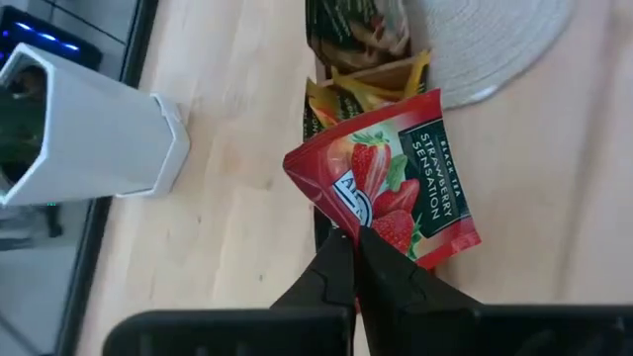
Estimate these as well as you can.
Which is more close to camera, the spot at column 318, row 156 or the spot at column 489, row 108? spot at column 318, row 156
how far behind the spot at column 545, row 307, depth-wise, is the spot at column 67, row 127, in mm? 221
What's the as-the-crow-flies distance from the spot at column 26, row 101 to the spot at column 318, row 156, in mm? 296
